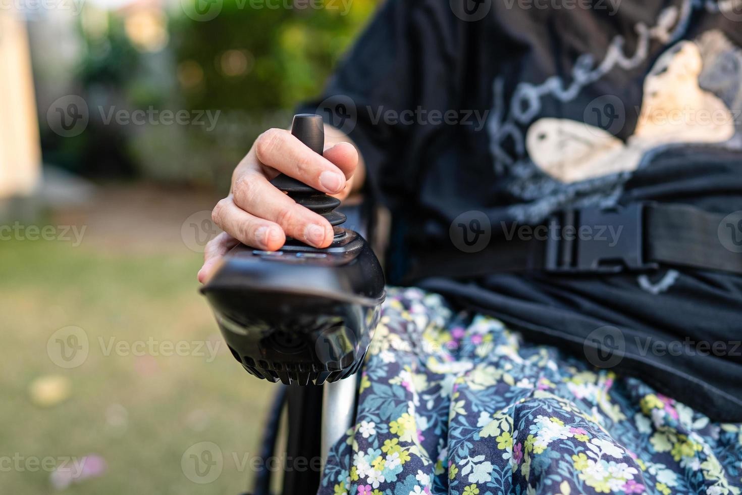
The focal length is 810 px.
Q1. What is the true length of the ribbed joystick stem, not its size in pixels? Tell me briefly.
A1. Estimated 7 cm.

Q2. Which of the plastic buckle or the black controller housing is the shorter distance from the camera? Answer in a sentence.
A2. The black controller housing is closer to the camera.

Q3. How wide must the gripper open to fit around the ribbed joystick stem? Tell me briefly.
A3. roughly 3 cm

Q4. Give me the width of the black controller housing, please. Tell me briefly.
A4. roughly 8 cm

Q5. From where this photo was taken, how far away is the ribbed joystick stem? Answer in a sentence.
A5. It's about 41 cm away.

